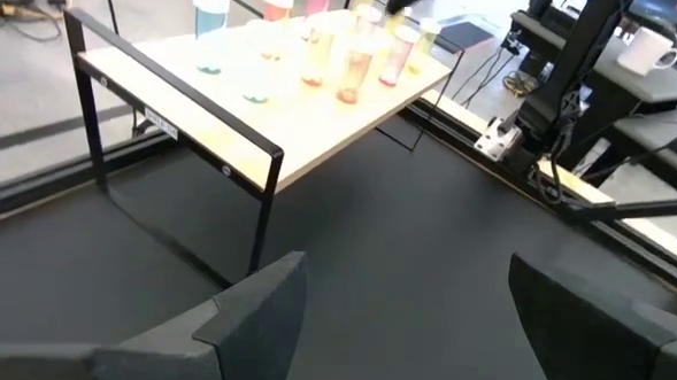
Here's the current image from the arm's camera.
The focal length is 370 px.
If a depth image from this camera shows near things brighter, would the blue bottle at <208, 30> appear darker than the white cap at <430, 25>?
no

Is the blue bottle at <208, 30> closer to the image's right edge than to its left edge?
no

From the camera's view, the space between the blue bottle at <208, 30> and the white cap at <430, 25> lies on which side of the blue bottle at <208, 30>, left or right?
right

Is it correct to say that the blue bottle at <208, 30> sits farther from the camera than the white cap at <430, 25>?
no

